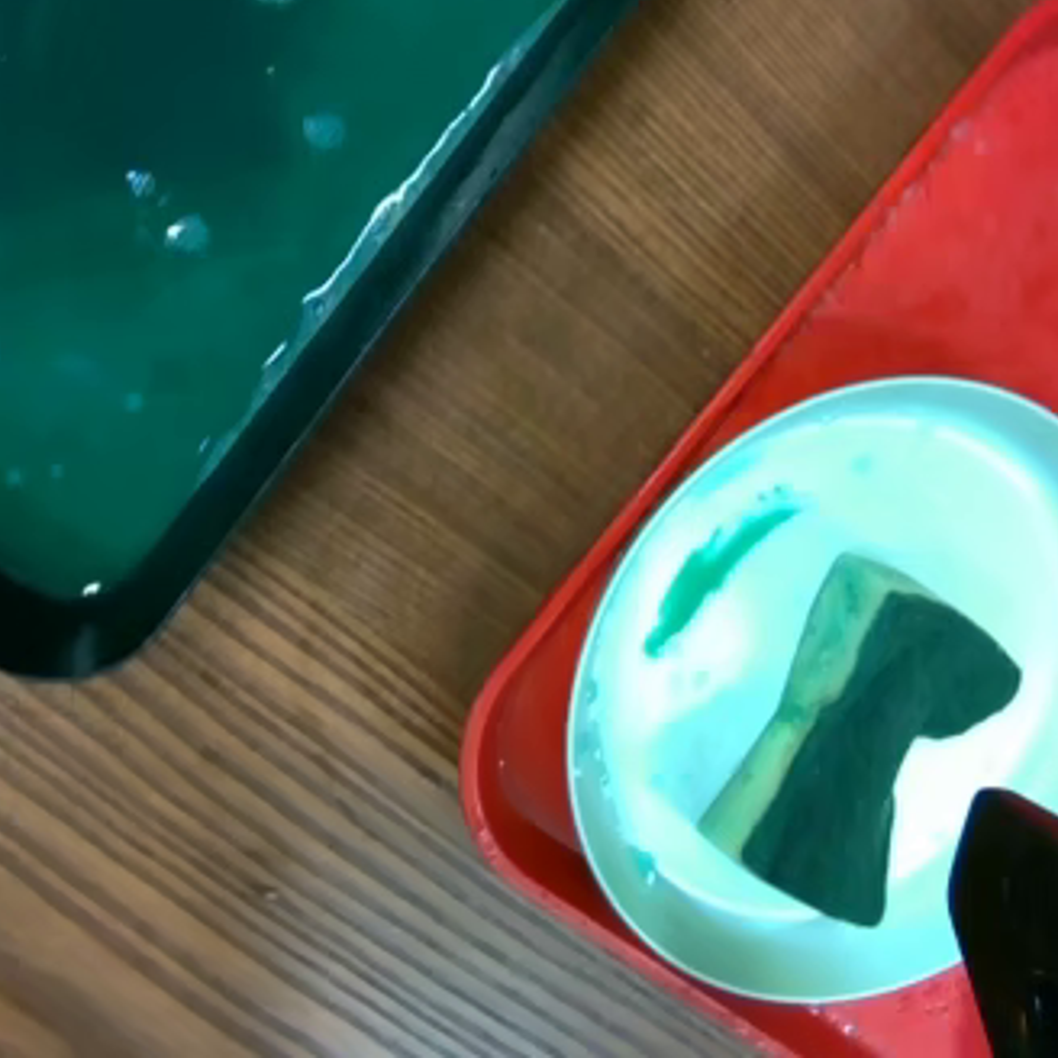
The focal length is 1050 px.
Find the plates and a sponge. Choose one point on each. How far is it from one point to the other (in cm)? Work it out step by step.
Plates: pixel (1014, 511), depth: about 30.8 cm
Sponge: pixel (869, 720), depth: about 28.2 cm
Difference in the image plane: about 7.8 cm
Depth difference = 30.8 - 28.2 = 2.6 cm
Total distance = sqrt(difference in the image plane^2 + depth difference^2) = sqrt(7.8^2 + 2.6^2) = 8.2 cm
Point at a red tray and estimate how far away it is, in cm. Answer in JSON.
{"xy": [1014, 220], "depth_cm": 29.2}
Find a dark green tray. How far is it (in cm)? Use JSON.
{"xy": [46, 253], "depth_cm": 24.0}
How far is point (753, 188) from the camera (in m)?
0.276
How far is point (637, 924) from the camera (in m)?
0.290
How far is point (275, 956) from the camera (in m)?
0.292
